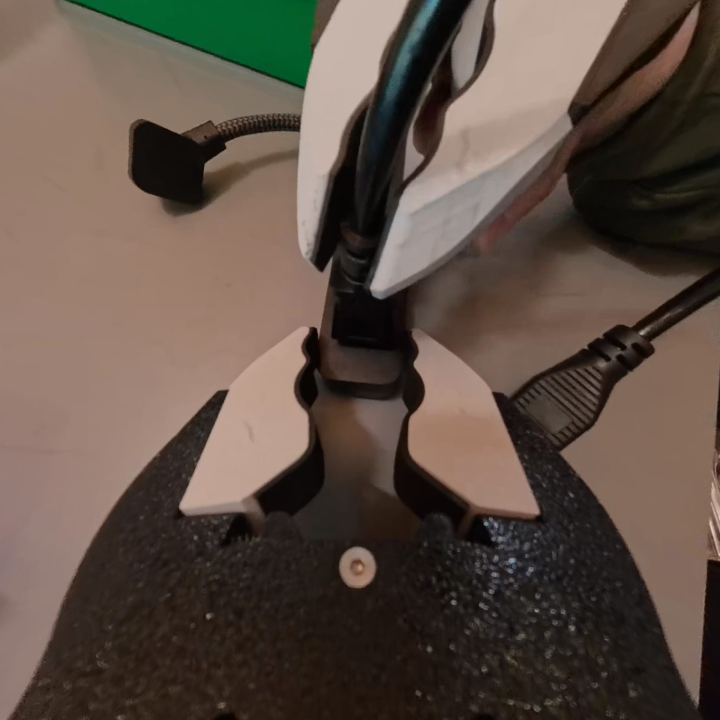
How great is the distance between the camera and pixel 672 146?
0.443 feet

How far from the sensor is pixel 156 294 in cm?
16.5

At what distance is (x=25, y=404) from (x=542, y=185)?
23.8 centimetres

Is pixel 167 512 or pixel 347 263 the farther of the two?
pixel 347 263

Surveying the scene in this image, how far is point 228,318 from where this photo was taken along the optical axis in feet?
0.54

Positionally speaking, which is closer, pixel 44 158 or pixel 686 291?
pixel 686 291

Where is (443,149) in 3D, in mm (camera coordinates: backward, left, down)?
(-68, -19, -48)

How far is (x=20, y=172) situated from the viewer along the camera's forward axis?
0.18 meters

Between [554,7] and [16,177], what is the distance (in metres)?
0.28

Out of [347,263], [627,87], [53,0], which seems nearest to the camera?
[347,263]

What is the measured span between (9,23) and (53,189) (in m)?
0.18

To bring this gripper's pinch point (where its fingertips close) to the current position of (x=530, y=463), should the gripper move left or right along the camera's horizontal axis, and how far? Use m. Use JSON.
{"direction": "right", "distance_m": 0.040}

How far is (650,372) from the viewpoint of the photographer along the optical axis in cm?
16.8

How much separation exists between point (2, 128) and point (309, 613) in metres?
0.33

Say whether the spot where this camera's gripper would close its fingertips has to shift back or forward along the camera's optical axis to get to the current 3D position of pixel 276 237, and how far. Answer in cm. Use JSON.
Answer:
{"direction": "forward", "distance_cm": 3.9}

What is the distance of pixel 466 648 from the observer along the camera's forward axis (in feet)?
0.14

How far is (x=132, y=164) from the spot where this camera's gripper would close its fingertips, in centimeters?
14.6

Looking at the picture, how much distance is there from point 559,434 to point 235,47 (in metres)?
0.32

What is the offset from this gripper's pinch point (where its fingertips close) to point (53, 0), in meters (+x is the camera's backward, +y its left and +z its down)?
(-0.099, 0.245, -0.277)

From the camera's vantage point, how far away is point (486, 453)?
7.2cm

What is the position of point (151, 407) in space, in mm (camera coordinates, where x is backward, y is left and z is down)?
(-145, 100, 23)

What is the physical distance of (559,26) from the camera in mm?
66

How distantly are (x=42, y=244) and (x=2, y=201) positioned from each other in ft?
0.14

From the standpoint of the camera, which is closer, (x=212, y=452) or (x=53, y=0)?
(x=212, y=452)

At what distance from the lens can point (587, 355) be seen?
0.11 m

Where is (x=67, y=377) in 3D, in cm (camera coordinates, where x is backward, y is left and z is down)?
(-14.7, 14.2, 0.8)

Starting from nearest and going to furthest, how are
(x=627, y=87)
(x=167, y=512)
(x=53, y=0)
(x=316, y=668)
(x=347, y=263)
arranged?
(x=316, y=668) → (x=167, y=512) → (x=347, y=263) → (x=627, y=87) → (x=53, y=0)
